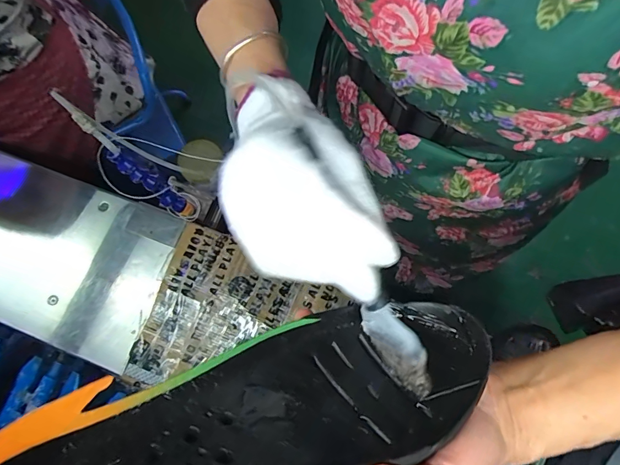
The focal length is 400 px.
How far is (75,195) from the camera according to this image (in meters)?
0.86

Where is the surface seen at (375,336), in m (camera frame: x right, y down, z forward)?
(0.041, 0.065, 0.251)

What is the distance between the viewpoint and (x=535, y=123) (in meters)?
0.23

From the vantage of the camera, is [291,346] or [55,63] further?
[55,63]

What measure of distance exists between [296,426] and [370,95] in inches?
10.70

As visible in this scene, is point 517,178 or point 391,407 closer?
point 391,407

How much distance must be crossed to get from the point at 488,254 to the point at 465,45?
369 mm

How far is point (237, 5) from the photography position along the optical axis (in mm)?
308

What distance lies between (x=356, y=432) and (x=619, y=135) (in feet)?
0.80

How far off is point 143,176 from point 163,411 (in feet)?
1.34

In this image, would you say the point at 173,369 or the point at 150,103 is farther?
the point at 150,103

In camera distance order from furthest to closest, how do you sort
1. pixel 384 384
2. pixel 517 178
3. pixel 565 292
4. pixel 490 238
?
pixel 490 238 → pixel 517 178 → pixel 565 292 → pixel 384 384

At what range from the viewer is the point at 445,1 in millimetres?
187

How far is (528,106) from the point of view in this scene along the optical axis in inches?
8.42

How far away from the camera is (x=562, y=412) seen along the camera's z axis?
226 millimetres

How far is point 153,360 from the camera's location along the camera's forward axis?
0.56m

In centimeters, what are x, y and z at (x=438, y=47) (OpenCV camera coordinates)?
(6.8, -9.8, 20.9)

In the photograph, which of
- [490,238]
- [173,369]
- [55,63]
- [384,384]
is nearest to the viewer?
[384,384]

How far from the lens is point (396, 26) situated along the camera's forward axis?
0.21 m

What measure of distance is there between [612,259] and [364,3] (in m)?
1.39

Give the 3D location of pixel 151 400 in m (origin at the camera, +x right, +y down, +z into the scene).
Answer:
(-0.075, 0.079, 0.190)

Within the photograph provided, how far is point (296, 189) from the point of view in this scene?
21.0 centimetres

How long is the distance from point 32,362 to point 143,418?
54.7cm
